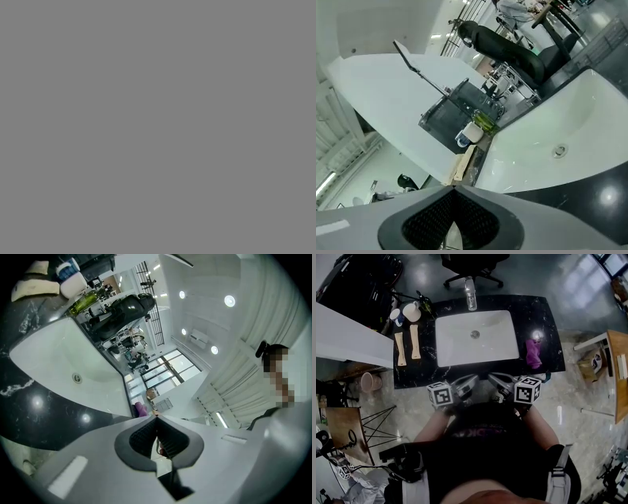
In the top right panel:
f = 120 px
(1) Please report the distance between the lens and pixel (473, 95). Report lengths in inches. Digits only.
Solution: 84.3
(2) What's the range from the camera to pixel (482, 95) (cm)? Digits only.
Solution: 227.9
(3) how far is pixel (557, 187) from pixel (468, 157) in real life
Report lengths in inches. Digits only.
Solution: 16.8
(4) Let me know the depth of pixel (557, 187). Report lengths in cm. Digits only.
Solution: 15.6
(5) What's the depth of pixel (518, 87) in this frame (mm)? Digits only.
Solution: 448
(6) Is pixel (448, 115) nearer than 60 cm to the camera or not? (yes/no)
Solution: No
